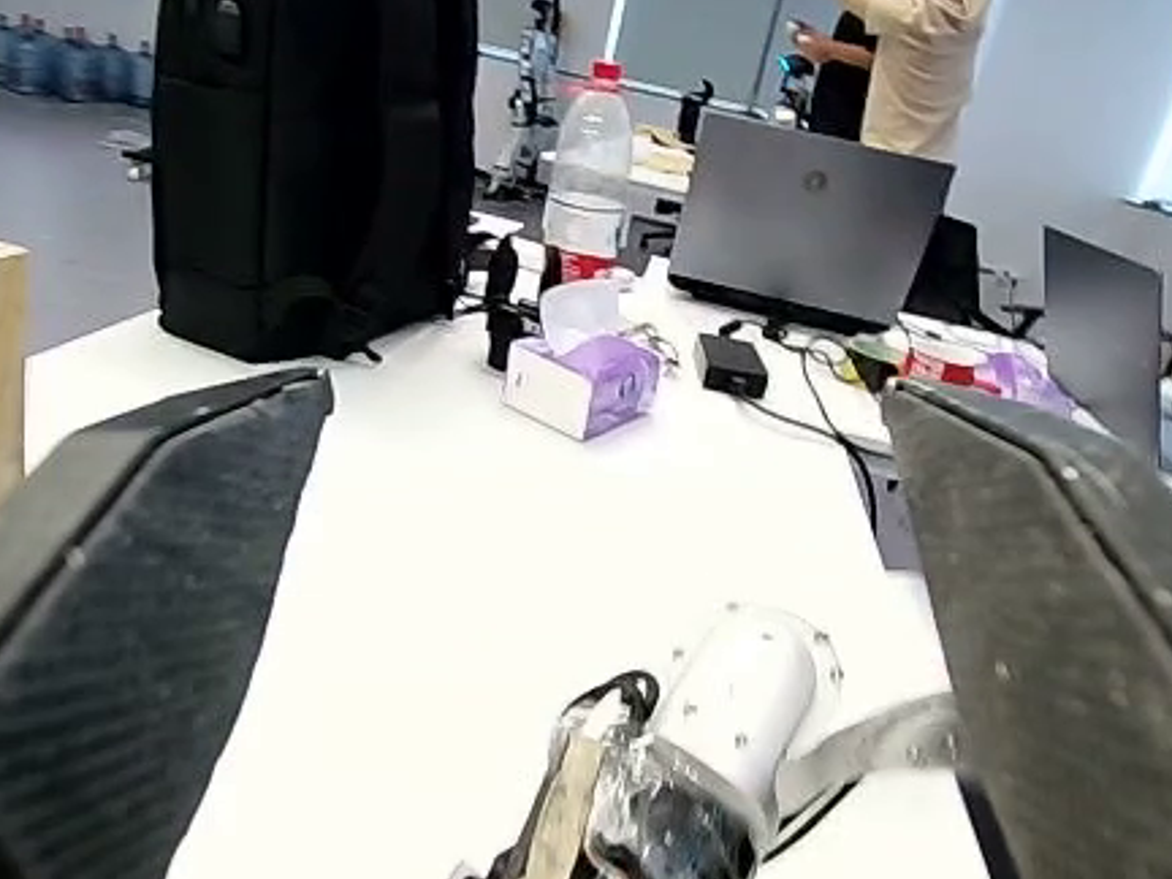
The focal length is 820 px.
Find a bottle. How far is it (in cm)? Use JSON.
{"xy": [592, 153], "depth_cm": 80.5}
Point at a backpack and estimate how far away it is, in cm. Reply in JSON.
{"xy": [316, 17], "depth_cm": 60.8}
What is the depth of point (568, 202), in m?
0.819
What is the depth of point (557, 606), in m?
0.481
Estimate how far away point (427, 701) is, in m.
0.393
